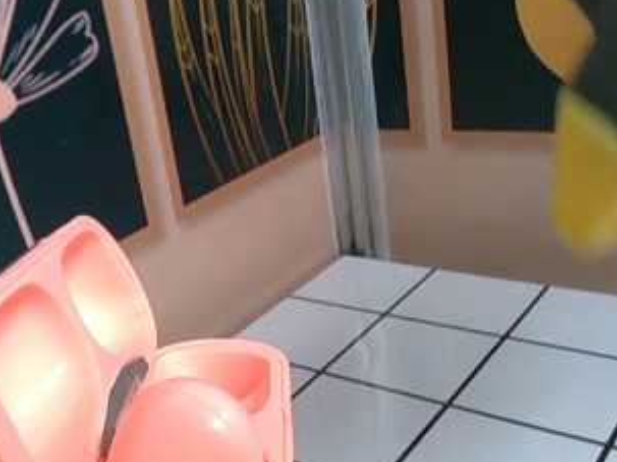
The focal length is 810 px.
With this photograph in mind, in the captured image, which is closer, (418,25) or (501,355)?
(501,355)

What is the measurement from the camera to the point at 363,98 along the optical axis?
81.2 cm

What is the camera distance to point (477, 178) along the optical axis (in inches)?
31.19

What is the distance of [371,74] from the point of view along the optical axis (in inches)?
31.88

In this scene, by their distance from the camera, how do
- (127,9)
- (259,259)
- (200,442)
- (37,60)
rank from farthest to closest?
(259,259) > (127,9) > (37,60) > (200,442)

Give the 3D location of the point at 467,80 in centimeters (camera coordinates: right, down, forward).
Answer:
(14.0, -13.6, 76.2)

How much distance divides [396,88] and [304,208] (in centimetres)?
14.5

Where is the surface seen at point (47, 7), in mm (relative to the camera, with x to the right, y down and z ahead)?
(-176, -153, 530)

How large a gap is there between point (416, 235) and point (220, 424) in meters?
0.787

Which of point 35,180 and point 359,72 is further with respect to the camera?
point 359,72

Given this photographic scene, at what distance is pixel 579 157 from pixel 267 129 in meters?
0.543

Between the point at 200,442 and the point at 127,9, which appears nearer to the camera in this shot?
the point at 200,442

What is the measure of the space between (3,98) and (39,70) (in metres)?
0.036

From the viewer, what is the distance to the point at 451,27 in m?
0.752

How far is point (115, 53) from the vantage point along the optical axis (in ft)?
1.917

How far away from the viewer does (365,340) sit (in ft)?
2.134

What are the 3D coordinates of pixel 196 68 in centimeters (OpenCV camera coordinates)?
(-9.3, -13.4, 66.1)

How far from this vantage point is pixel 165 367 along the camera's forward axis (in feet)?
0.359

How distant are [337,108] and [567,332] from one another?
12.40 inches

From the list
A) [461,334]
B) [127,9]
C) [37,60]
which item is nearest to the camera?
[37,60]

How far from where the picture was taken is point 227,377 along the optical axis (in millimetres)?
114

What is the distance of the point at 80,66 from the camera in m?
0.559

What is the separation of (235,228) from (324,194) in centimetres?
14.7
